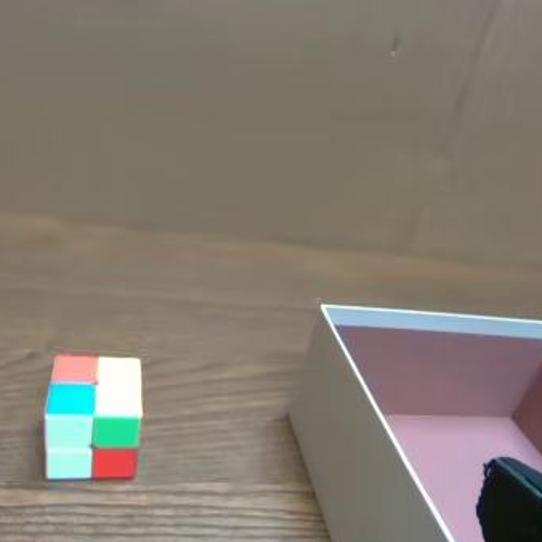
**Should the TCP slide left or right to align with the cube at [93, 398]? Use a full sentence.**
The side of the gripper that the cube at [93, 398] is on is the left.

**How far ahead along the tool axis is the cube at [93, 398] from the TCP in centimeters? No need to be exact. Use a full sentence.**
The remaining forward travel before the fingers are even with the cube at [93, 398] is 15 cm.

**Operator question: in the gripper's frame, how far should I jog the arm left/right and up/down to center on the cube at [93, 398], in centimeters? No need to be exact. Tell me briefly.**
Go 7 cm left and 10 cm down.

